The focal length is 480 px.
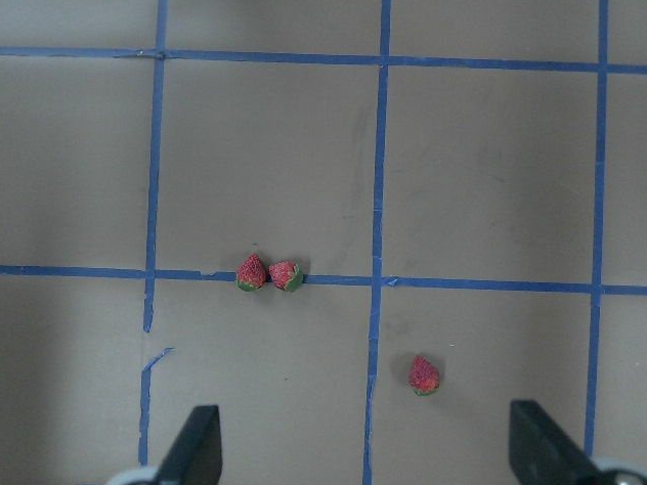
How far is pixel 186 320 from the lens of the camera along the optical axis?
1.677 ft

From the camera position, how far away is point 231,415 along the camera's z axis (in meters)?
0.512

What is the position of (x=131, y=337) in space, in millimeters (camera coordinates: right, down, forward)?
(-206, 102, 512)

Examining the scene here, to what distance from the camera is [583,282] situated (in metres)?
0.507

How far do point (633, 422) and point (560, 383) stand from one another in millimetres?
90

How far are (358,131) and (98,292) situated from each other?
328 millimetres

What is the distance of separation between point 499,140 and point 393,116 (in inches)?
4.56

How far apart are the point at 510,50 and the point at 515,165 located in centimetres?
12.3

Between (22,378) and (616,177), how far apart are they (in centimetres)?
67.6

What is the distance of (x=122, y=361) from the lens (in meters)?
0.512

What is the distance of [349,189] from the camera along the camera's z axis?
509 millimetres

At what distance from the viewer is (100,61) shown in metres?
0.511

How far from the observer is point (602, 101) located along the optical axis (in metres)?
0.505

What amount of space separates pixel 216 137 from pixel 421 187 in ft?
0.740

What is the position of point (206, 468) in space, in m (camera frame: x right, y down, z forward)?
(-0.032, 0.062, 0.130)

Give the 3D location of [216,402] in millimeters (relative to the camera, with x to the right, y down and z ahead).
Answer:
(-115, 173, 512)

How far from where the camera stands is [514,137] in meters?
0.507

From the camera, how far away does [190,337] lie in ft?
1.678
